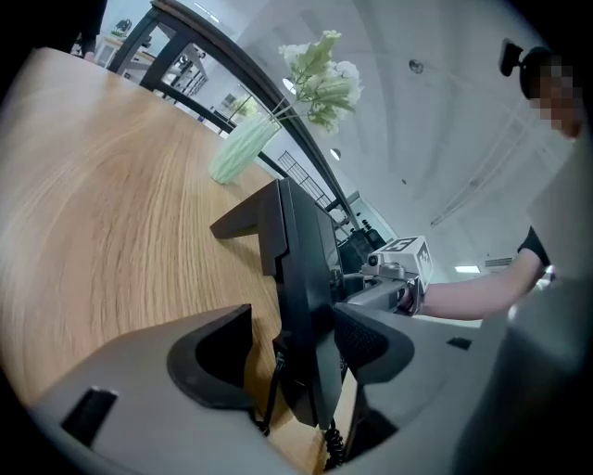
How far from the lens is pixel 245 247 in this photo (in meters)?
0.17

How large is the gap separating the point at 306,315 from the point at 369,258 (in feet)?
0.61

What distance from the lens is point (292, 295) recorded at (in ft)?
0.26

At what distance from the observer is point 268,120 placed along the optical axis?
0.17m

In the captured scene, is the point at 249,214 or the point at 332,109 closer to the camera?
the point at 249,214

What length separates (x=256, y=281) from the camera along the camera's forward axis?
0.15 meters

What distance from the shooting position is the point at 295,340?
7.5 centimetres

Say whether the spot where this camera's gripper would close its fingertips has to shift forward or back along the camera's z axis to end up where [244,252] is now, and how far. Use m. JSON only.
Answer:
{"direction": "forward", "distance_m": 0.051}

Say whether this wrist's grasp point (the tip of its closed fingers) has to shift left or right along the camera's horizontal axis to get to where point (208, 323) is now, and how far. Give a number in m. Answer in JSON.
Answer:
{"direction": "left", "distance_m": 0.053}

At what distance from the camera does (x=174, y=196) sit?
11.9 cm

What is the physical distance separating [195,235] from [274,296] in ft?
0.35

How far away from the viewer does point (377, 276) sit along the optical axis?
196mm

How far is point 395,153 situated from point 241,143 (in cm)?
492.1

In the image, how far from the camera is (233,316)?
70mm

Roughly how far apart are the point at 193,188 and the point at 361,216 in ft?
22.28

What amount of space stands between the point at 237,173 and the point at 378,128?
15.917 feet

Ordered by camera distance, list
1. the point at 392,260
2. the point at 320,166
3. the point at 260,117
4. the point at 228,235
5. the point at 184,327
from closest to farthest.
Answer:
the point at 184,327 → the point at 228,235 → the point at 260,117 → the point at 392,260 → the point at 320,166

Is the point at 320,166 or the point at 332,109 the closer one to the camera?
the point at 332,109

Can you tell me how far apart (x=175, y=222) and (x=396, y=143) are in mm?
4835

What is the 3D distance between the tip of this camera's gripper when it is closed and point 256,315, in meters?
0.05

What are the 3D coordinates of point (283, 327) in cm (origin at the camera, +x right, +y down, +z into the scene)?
(-0.8, 5.8, 8.1)

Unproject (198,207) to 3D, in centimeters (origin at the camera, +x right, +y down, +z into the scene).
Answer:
(-11.2, -3.5, 14.1)

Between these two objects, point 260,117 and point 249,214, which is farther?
point 260,117

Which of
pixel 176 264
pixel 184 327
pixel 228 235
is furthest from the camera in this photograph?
pixel 228 235

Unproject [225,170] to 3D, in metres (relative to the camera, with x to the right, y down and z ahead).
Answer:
(-0.108, -0.105, 0.191)

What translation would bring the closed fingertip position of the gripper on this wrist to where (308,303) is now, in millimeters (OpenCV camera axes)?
(-1, -16, -34)

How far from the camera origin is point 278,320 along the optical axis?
5.28 inches
